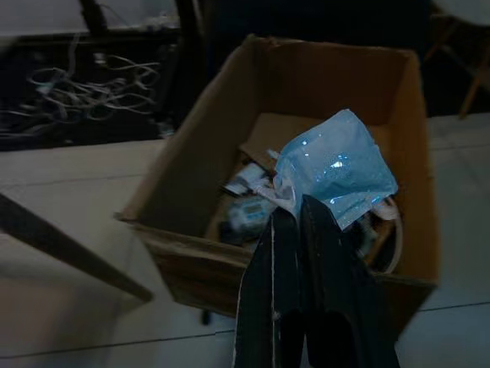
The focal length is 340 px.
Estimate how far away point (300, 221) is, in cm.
9.5
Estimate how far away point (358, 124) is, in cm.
14.2
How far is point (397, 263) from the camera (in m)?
0.421
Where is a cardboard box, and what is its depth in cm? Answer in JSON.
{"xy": [193, 143], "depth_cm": 45.3}
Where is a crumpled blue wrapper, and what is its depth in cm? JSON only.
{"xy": [338, 167], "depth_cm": 12.6}
